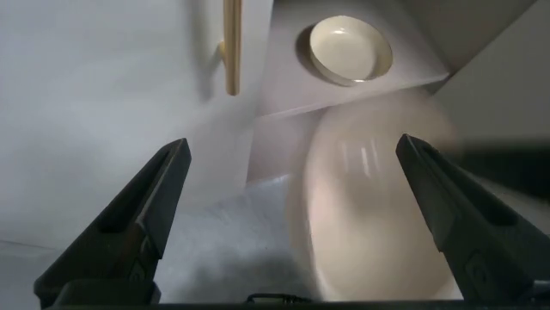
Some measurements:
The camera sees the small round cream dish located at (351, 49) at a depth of 0.484 meters.
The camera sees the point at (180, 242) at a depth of 0.677 meters.
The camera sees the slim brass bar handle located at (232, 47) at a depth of 0.204 meters.
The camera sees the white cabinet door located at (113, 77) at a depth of 0.207 meters.
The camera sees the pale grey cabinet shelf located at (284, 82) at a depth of 0.431 meters.
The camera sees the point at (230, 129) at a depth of 0.352 meters.
